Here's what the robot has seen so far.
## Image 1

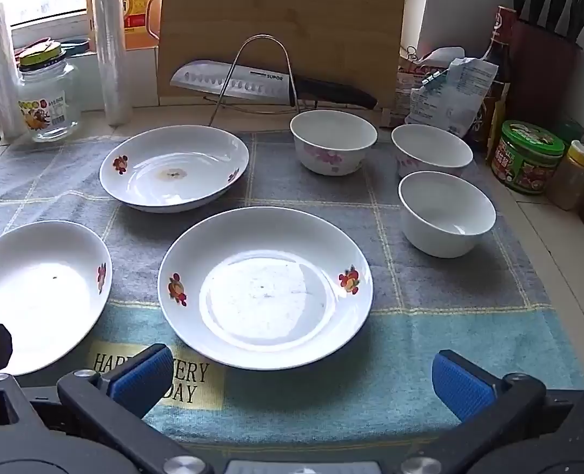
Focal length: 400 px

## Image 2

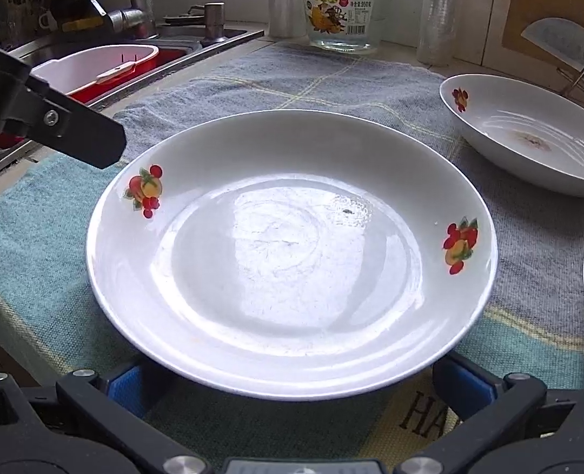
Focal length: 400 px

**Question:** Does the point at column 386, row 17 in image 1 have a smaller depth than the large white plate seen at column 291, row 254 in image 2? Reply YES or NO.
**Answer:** NO

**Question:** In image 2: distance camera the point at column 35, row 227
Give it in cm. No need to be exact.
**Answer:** 22

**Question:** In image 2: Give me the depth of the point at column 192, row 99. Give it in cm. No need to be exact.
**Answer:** 35

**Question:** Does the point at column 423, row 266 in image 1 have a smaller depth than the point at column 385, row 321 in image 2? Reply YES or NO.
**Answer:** NO

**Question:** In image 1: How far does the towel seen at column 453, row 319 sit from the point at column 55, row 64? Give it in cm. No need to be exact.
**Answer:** 65

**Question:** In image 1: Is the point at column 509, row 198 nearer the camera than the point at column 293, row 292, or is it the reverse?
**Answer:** point at column 293, row 292

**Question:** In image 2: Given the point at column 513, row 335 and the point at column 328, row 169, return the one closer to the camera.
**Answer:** point at column 513, row 335

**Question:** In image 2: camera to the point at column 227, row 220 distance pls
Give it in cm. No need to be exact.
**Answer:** 21

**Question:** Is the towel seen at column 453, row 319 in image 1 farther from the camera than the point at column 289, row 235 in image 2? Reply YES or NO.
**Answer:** YES

